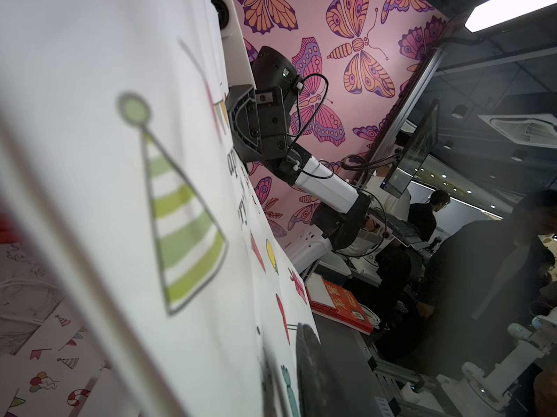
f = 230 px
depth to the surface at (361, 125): 73.3 cm.
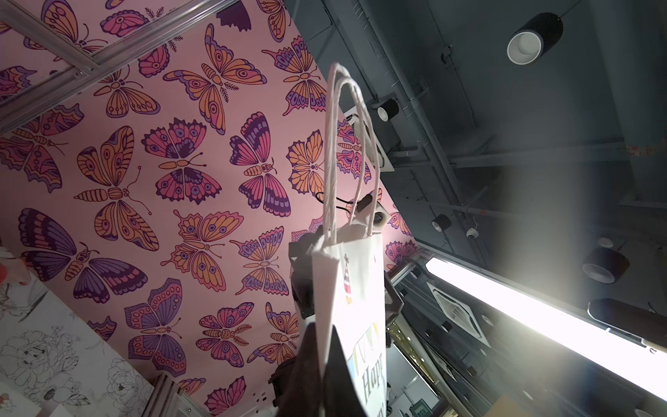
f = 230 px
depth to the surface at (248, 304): 76.3 cm.
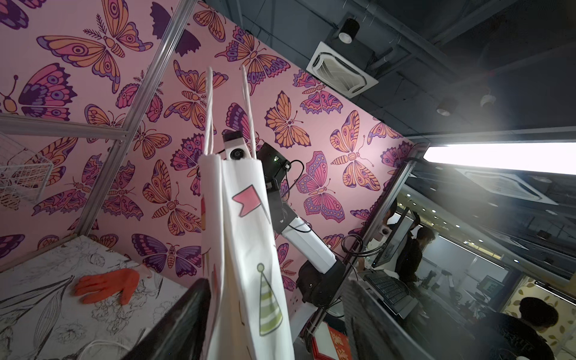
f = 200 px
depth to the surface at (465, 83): 196.5 cm.
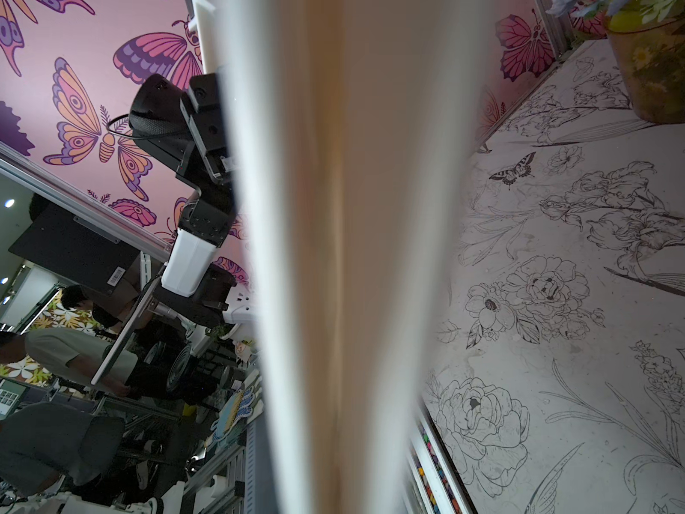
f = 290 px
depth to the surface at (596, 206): 47.2 cm.
